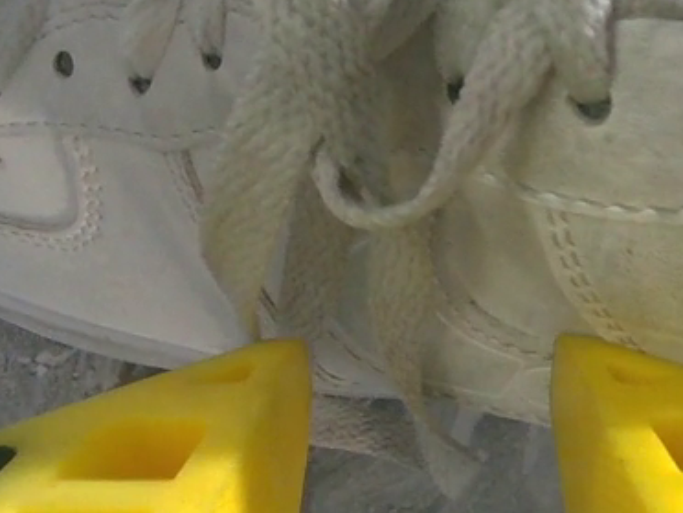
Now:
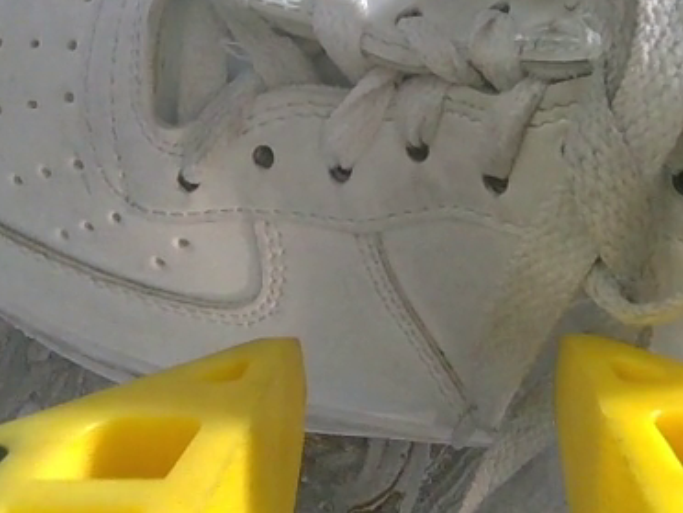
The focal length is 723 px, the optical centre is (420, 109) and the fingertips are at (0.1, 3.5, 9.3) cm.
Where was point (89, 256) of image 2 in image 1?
out of view
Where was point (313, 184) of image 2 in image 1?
[114, 95]
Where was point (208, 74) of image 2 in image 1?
out of view
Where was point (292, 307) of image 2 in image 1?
[113, 232]
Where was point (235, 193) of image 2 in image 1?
[40, 105]
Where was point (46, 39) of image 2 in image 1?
out of view
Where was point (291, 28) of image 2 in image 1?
out of view
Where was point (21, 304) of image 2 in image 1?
out of view
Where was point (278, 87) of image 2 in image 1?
out of view
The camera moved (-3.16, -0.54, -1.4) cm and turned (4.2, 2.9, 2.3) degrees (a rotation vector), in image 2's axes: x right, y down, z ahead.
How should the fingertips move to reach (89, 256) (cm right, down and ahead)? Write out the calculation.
Match in image 1: out of view, so can't triangulate
Estimated depth ≈ 12.0 cm
Right of the camera = (x - centre x) · depth / focal length = (89 - 420) · 12.0 / 723 = -5.5 cm
Down from the camera = (y - centre y) · depth / focal length = (256 - 109) · 12.0 / 723 = 2.4 cm
From the fingertips = (right, down, depth) - fingertips = (-5.5, 2.4, 12.0) - (0.1, 3.5, 9.3) = (-5.6, -1.1, 2.7) cm
Between the fingers? no
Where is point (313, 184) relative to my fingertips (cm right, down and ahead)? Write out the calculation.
Match in image 1: (114, 95)
Lens distortion: small
Corrected for the turn = (114, 95) rotated by (-4.2, -2.9, -2.3) degrees = (70, 162)
Parallax in x = 70 - 313 = -243 px
Pixels from centre = 70 - 420 = -350 px
Depth = (focal length · move right - pixels from centre · move ahead) / parallax = (723 · (-3.16) - (-350) · (-1.4)) / (-243) = (-2284.68 - 490) / (-243) = -2774.68 / (-243) = 11.4 cm
Right of the camera = (x - centre x) · depth / focal length = (313 - 420) · 11.4 / 723 = -1.7 cm
Down from the camera = (y - centre y) · depth / focal length = (184 - 109) · 11.4 / 723 = 1.2 cm
From the fingertips = (right, down, depth) - fingertips = (-1.7, 1.2, 11.4) - (0.1, 3.5, 9.3) = (-1.8, -2.3, 2.1) cm
Between the fingers? no
